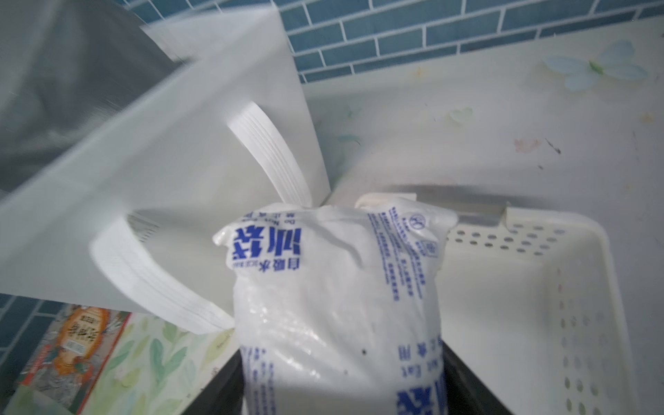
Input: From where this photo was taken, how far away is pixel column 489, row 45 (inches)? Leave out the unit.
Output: 17.4
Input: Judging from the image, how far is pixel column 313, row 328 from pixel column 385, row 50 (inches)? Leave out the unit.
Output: 22.5
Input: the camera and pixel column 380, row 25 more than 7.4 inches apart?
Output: Yes
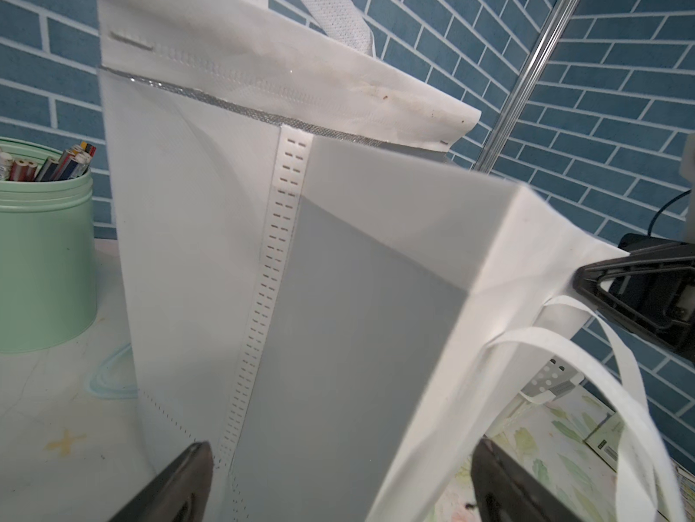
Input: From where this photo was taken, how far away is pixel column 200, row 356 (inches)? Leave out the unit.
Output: 5.9
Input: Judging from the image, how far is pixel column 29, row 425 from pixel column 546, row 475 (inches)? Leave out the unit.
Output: 22.7
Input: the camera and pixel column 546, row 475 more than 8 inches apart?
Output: Yes
